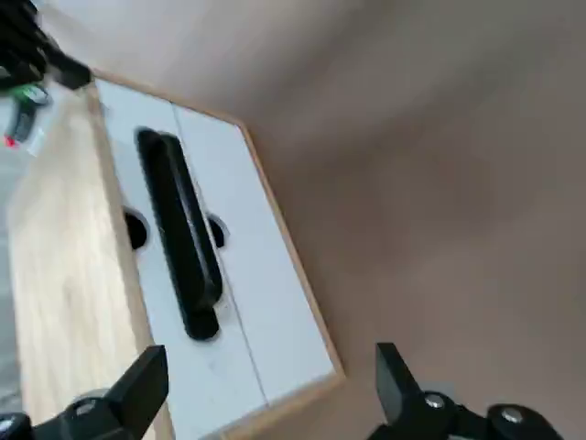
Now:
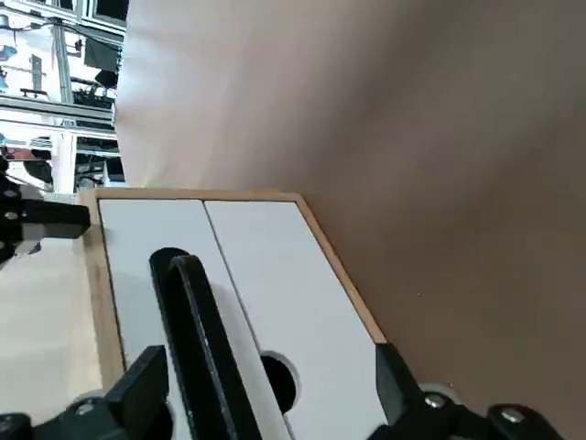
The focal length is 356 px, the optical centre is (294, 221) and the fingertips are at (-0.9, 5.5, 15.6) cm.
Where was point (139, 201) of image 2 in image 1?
[129, 90]
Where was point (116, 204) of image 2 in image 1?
[113, 89]
